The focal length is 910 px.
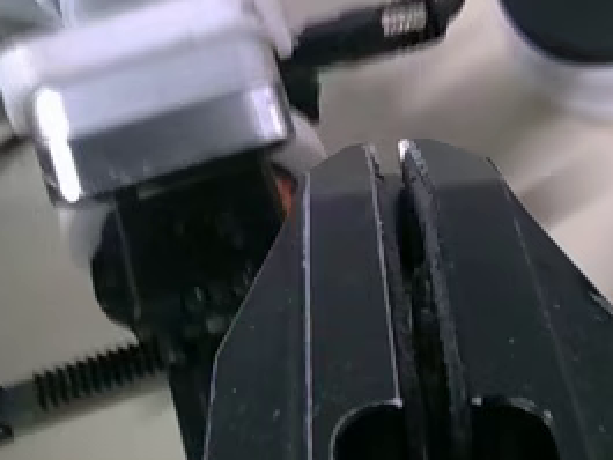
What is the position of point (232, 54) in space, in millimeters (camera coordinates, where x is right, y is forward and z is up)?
(-13, 155, 30)

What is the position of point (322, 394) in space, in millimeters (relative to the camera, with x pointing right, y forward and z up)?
(1, 65, -11)

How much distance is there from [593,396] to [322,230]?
0.026 m

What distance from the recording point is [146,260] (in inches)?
7.08

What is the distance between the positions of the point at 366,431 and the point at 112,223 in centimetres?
12.8

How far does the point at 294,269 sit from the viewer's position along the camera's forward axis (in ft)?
0.244

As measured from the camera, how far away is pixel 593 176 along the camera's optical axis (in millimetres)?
205

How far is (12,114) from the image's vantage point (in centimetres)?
15.5

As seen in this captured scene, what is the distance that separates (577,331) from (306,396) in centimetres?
2.1

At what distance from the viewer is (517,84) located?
229 millimetres

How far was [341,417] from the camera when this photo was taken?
6.3 cm

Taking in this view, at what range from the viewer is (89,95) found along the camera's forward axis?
0.151m

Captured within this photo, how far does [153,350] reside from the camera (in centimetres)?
18.9

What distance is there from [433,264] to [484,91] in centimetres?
16.9

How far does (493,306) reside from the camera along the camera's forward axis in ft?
0.229

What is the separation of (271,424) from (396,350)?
0.034 ft

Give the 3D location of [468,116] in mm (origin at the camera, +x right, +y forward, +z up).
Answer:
(42, 233, 30)

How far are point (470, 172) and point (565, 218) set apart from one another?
12.8 cm
